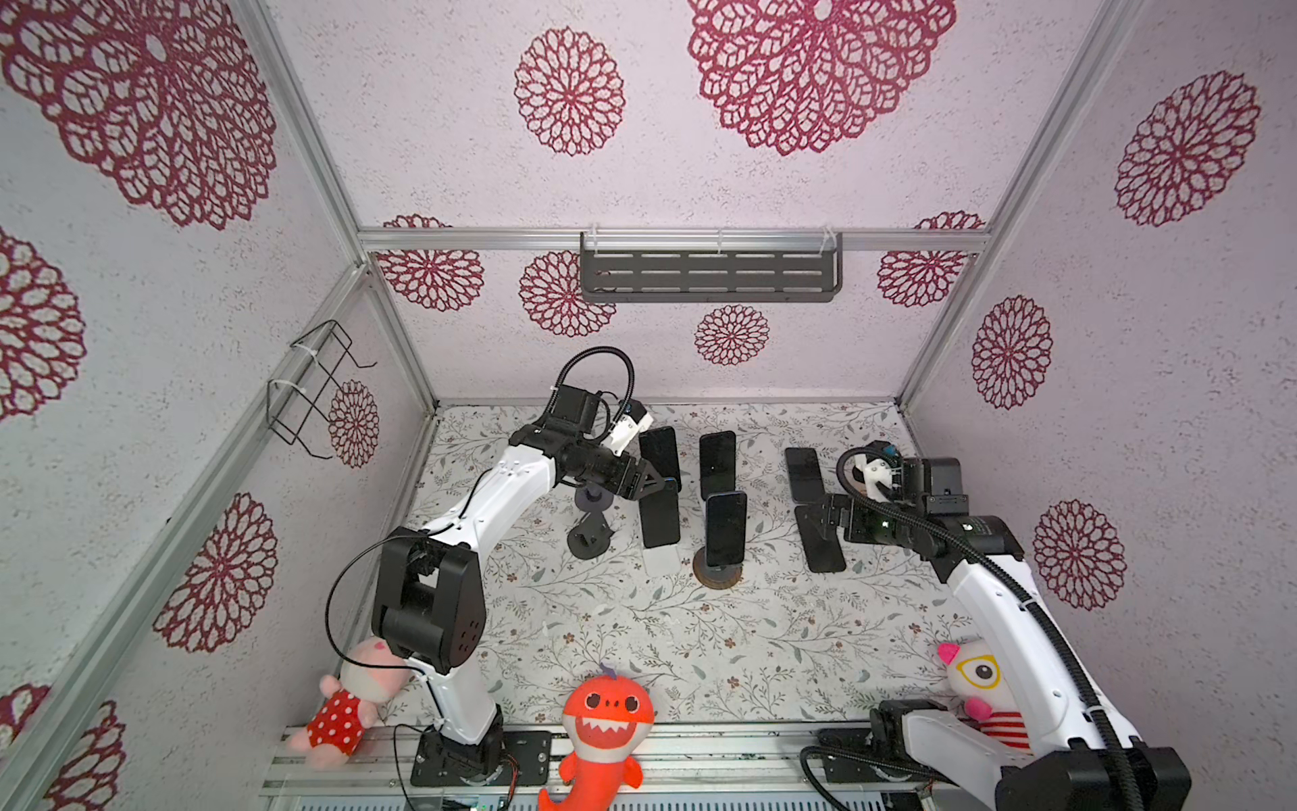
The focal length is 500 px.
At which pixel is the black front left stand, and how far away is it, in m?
(592, 535), 0.946 m
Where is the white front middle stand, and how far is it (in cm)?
(663, 561), 95.8 cm
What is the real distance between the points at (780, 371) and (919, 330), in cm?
31.6
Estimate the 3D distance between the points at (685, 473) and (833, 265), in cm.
50.6
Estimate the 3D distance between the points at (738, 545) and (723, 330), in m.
0.509
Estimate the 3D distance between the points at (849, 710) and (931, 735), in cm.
21.5
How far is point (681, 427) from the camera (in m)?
1.197
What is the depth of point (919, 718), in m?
0.633
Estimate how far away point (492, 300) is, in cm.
106.7
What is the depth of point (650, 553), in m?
0.952
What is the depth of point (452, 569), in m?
0.466
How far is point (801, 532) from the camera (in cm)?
100.9
